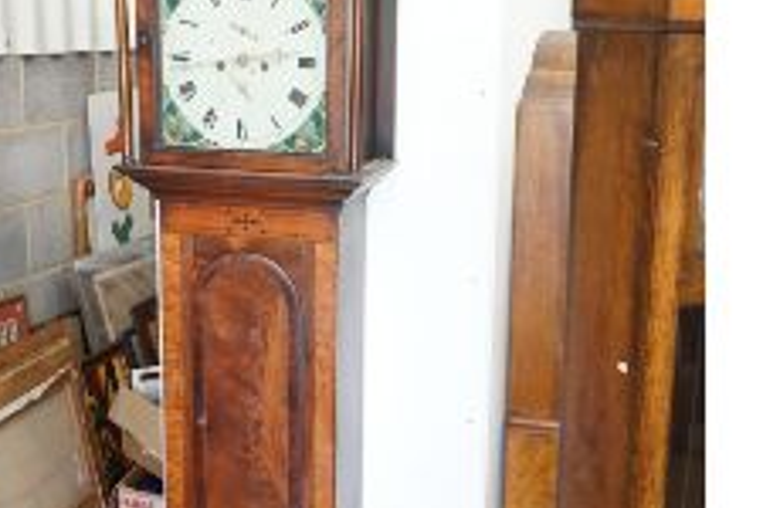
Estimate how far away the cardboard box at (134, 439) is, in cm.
271.7
